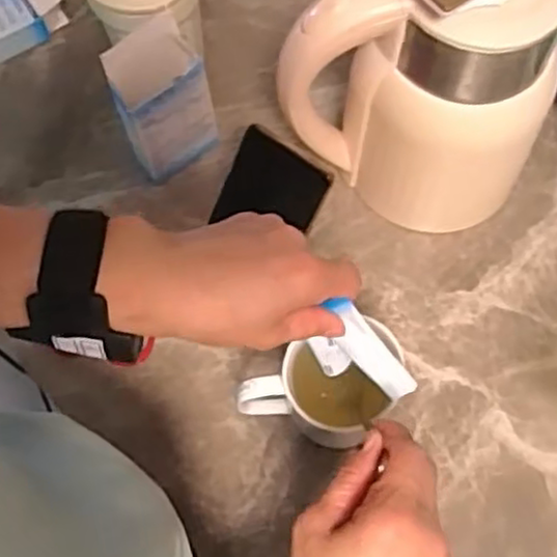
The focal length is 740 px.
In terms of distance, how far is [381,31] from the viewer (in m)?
0.47

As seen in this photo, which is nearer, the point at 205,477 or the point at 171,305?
the point at 171,305

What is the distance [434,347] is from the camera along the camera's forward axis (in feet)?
1.94

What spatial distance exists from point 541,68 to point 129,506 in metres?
0.38

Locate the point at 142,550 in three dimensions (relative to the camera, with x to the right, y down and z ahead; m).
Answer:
(-0.060, 0.120, 0.326)

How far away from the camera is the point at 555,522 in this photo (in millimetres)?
535

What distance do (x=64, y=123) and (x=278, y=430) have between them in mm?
350

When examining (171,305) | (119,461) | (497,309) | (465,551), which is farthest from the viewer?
(497,309)

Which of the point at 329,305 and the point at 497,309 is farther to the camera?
the point at 497,309

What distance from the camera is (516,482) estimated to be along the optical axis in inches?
21.61

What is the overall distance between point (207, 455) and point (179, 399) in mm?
49

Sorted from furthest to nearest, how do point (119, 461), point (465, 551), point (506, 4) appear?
point (465, 551) > point (506, 4) > point (119, 461)

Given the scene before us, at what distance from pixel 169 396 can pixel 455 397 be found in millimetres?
225

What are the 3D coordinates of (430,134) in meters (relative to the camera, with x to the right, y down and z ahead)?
(0.114, -0.107, 0.546)

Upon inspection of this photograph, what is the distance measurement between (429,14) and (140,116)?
230mm

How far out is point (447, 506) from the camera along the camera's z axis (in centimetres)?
54.7

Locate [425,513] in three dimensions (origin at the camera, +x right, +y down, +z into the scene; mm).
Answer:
(69, 110, 342)

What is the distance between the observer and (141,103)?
548 millimetres

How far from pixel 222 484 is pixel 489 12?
375mm

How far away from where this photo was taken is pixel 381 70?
50.1 cm

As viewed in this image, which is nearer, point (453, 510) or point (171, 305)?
point (171, 305)

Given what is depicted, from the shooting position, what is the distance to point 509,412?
1.863 feet

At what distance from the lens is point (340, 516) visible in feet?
1.15
